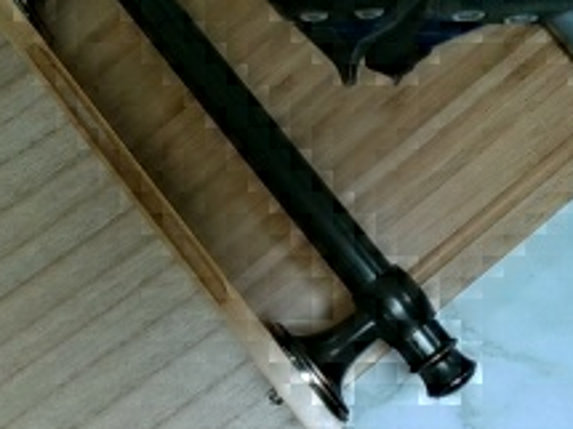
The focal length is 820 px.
the spot at pixel x=438, y=166 or the spot at pixel x=105, y=145 nearer camera = The spot at pixel x=105, y=145.
depth reading for the spot at pixel x=505, y=75 = 43.8 centimeters.
the spot at pixel x=209, y=409 camera depth = 40.9 centimeters.
the spot at pixel x=126, y=345 depth (from camera) = 41.3 centimeters.
